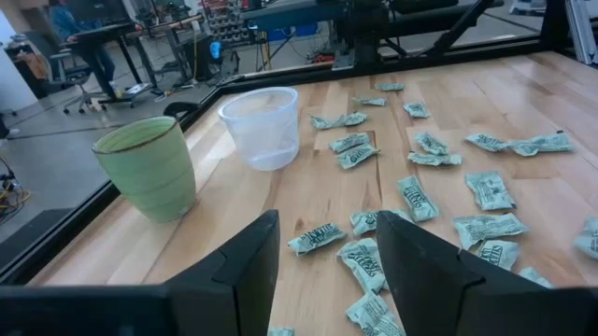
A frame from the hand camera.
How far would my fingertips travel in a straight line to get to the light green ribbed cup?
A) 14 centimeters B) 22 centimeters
B
